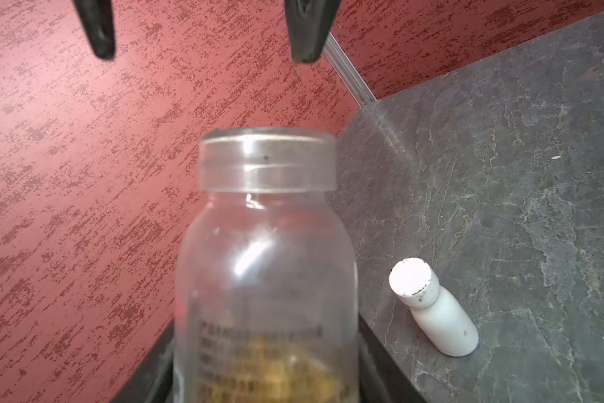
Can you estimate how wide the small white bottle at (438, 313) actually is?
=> 3.2 centimeters
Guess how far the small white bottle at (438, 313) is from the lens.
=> 19.1 centimeters
